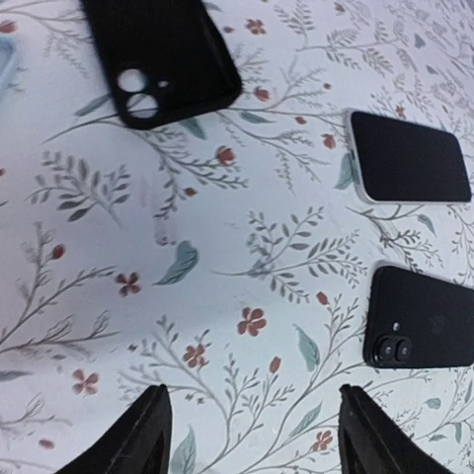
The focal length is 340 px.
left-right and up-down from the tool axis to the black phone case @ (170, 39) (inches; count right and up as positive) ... (-2.1, 4.6)
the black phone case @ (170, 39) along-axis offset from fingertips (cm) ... 15.0
